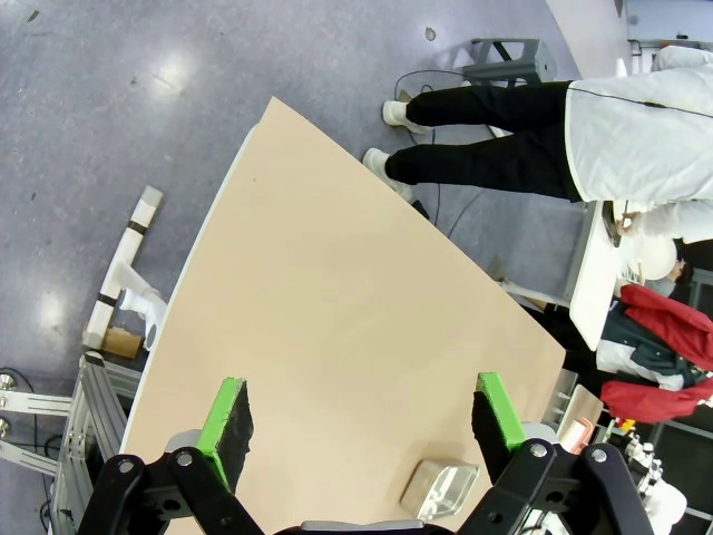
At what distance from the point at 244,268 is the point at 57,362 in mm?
951

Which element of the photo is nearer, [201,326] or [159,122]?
[201,326]

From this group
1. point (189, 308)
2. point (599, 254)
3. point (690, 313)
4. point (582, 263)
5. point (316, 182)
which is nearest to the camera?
point (189, 308)

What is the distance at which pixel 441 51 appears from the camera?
1.791 m

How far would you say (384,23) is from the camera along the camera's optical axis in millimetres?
1530

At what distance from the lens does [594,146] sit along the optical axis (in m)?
0.905

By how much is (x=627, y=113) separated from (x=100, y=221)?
1.432 metres

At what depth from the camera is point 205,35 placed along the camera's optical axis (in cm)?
105.7

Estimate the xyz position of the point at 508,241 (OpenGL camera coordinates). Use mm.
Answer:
(945, 201, -2377)

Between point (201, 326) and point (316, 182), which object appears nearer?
point (201, 326)

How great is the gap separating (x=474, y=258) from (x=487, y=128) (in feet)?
2.440

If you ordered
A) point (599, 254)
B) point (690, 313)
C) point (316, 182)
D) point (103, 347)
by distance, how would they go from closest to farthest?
point (316, 182) → point (103, 347) → point (599, 254) → point (690, 313)

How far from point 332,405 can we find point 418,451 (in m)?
0.264

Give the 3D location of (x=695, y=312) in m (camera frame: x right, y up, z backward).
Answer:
(1.641, -0.187, -1.453)

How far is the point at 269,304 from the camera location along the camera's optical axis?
0.429 meters

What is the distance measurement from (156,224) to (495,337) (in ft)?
3.128

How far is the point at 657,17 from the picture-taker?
12.532ft

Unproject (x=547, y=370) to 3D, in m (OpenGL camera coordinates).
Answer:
(0.560, -0.282, -1.070)

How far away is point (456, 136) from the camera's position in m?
1.919

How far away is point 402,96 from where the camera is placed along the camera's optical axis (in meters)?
1.673

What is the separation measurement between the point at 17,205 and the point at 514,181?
4.650 ft

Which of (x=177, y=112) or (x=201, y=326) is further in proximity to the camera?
(x=177, y=112)

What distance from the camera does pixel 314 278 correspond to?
1.519ft
